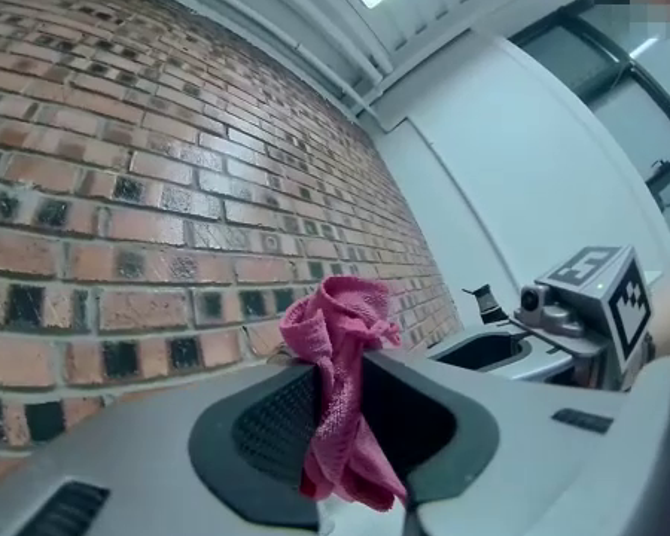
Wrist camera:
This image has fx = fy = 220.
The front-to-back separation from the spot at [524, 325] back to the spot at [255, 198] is 12.0in.
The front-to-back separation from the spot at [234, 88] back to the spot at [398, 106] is 41.5in.
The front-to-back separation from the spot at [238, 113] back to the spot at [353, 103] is 48.0in.
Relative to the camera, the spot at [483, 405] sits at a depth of 2.1in.
